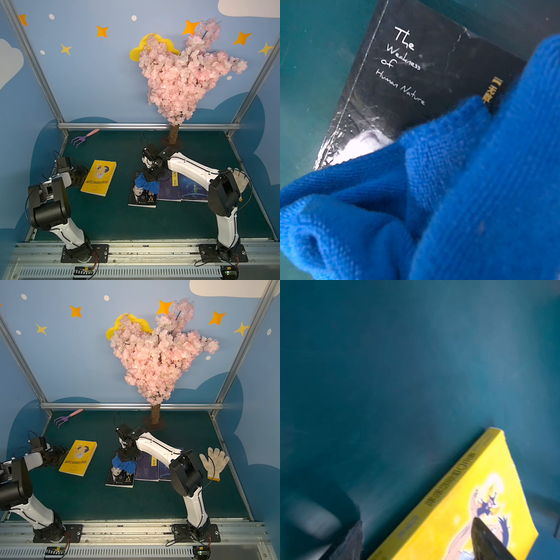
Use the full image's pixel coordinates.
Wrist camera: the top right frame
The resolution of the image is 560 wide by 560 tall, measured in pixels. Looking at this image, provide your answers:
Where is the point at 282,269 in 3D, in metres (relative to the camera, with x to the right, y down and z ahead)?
(-0.156, 0.137, 0.225)

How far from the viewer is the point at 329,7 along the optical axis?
0.164 m

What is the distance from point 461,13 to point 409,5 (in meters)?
0.036

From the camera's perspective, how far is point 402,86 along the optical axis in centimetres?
14.9

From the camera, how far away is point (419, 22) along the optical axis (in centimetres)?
14.1

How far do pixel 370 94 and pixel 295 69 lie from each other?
3.06 inches

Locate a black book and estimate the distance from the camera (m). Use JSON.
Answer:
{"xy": [416, 73], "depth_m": 0.146}

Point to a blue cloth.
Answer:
[462, 196]

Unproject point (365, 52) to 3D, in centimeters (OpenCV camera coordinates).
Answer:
(-3.8, -5.7, 15.1)

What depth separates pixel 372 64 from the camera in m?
0.151

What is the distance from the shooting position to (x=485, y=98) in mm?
142

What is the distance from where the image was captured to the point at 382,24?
0.477ft

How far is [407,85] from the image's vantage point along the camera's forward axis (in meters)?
0.148

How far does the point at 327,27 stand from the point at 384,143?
96 millimetres

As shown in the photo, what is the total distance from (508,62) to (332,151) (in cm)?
14.1

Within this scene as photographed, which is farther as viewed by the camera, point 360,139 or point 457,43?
point 360,139

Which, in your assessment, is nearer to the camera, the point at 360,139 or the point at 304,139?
the point at 360,139

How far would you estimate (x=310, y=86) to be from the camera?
0.586ft
